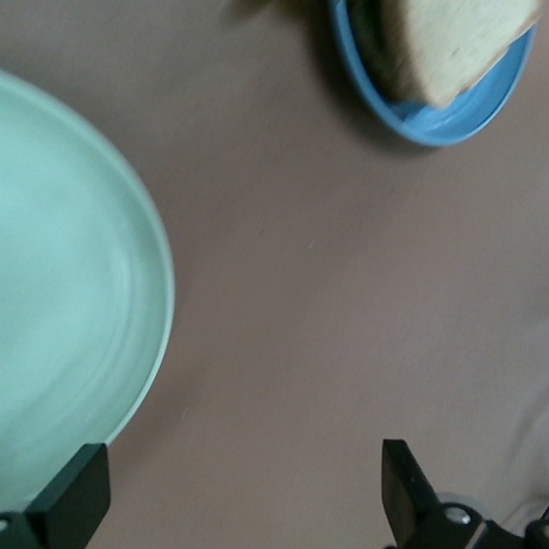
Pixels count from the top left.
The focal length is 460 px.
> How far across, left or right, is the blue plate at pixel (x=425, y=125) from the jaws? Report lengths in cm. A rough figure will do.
right: 11 centimeters
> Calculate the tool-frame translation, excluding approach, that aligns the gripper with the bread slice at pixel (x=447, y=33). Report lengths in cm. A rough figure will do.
right: 11 centimeters, up: 19 centimeters
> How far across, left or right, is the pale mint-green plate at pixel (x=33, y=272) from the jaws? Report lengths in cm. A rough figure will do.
left: 10 centimeters
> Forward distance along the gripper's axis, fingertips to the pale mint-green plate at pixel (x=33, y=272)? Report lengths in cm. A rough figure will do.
5 centimeters
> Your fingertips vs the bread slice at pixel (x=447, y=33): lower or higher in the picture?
lower
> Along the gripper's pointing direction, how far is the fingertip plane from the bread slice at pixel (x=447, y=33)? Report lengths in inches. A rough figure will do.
5 inches
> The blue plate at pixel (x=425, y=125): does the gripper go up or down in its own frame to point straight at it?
up
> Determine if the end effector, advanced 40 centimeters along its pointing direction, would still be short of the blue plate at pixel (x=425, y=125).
nope
